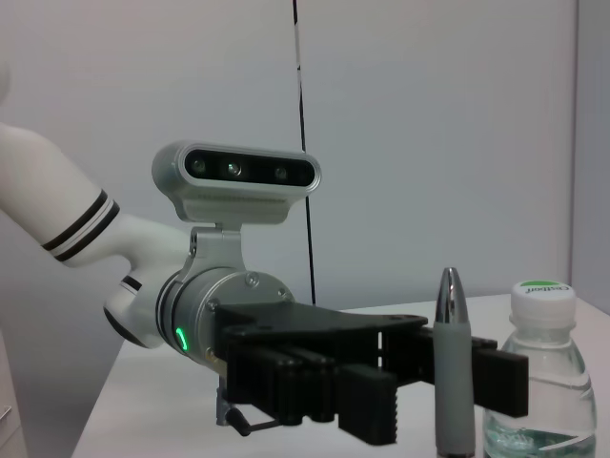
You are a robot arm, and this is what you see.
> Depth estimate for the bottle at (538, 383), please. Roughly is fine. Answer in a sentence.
The range from the camera to the bottle at (538, 383) is 30 cm.
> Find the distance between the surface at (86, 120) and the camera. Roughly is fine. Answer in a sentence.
The z-distance from the camera to the surface at (86, 120) is 73 cm.
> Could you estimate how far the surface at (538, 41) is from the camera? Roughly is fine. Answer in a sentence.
Seen from the camera, the surface at (538, 41) lies at a depth of 72 cm.
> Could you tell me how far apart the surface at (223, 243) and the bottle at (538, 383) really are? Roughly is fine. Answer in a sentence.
The actual distance between the surface at (223, 243) and the bottle at (538, 383) is close to 18 cm.
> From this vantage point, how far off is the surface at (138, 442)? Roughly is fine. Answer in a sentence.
The depth of the surface at (138, 442) is 50 cm.
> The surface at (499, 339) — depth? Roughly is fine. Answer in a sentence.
The range from the camera to the surface at (499, 339) is 66 cm.
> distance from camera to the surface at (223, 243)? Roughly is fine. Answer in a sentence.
The distance between the lens and the surface at (223, 243) is 32 cm.
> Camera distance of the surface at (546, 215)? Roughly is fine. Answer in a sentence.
The surface at (546, 215) lies at roughly 78 cm from the camera.
